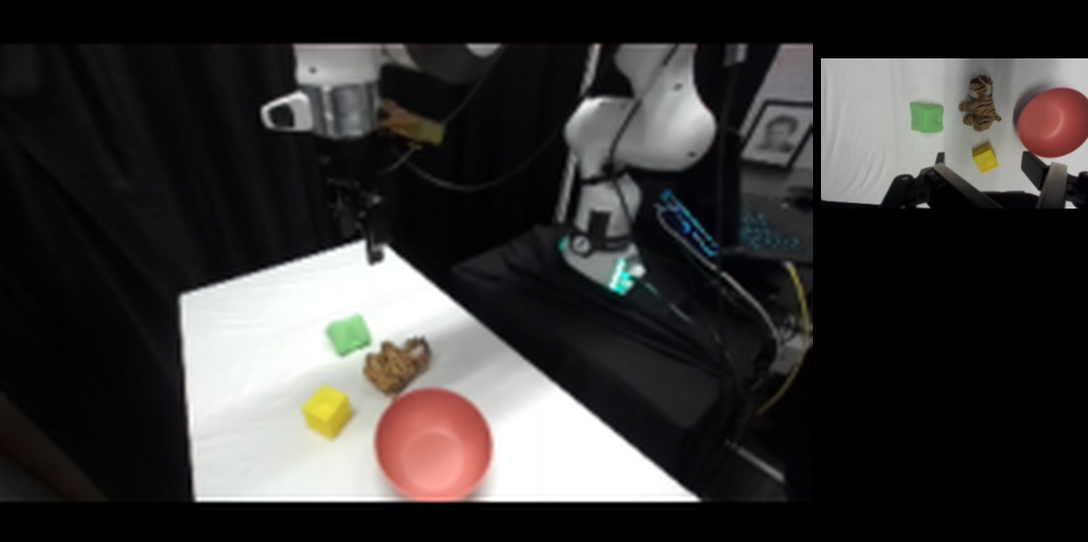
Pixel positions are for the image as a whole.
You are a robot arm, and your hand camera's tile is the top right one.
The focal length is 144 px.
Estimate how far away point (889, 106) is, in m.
0.431
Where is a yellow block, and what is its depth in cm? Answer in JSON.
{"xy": [984, 159], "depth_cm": 39.6}
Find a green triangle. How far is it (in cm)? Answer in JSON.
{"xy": [926, 117], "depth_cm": 38.4}
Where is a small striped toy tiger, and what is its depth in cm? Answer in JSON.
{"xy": [980, 106], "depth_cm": 35.1}
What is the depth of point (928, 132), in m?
0.406
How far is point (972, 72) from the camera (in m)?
0.387
